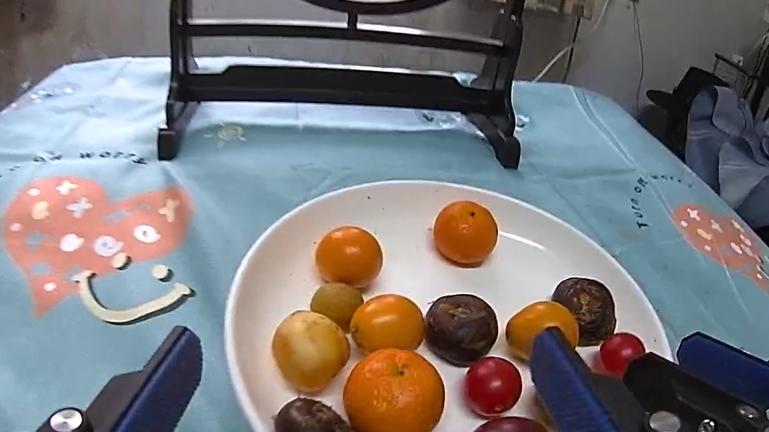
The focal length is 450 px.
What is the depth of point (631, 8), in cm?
104.0
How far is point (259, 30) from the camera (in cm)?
40.6
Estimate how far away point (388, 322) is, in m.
0.216
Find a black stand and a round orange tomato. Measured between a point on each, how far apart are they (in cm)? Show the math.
Black stand: pixel (487, 101), depth ≈ 48.5 cm
Round orange tomato: pixel (386, 321), depth ≈ 21.6 cm
Gap across the image ≈ 21.8 cm
Depth gap = 48.5 - 21.6 = 26.9 cm
Distance = sqrt(gap across the image^2 + depth gap^2) = sqrt(21.8^2 + 26.9^2) = 34.6 cm
